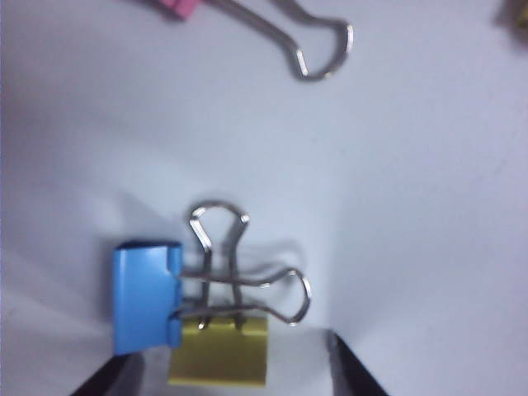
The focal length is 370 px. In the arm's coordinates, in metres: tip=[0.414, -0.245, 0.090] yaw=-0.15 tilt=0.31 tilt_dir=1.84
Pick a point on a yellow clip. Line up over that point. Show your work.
Yellow clip: at (218, 354)
Spot straight below the gripper: (234, 347)
Offset right in the picture ≈ -0.005 m
Offset up in the picture ≈ -0.002 m
Picture right, in the arm's axes = (cos(yaw), sin(yaw)) = (cos(-0.15), sin(-0.15)) = (0.989, -0.149)
Picture up, in the arm's axes = (-sin(yaw), cos(yaw)) = (0.149, 0.989)
Move = offset right · picture right + offset up · picture up = -0.005 · (0.989, -0.149) + (-0.002) · (0.149, 0.989) = (-0.005, -0.001) m
New position = tip + move = (0.414, -0.245) + (-0.005, -0.001) = (0.409, -0.246) m
Distance to move = √((-0.005)² + (-0.001)²) = 0.005 m
Lined up already (within 0.02 m)? 0.005 < 0.02, so yes
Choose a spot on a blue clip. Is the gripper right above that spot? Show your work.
Blue clip: at (148, 297)
Spot straight below the gripper: (234, 347)
Offset right in the picture ≈ -0.021 m
Offset up in the picture ≈ 0.014 m
Picture right, in the arm's axes = (cos(yaw), sin(yaw)) = (cos(-0.15), sin(-0.15)) = (0.989, -0.149)
Picture up, in the arm's axes = (-sin(yaw), cos(yaw)) = (0.149, 0.989)
Move = offset right · picture right + offset up · picture up = -0.021 · (0.989, -0.149) + 0.014 · (0.149, 0.989) = (-0.019, 0.017) m
New position = tip + move = (0.414, -0.245) + (-0.019, 0.017) = (0.395, -0.228) m
Distance to move = √((-0.019)² + 0.017²) = 0.025 m
Lined up (within 0.02 m)? 0.025 ≥ 0.02, so no
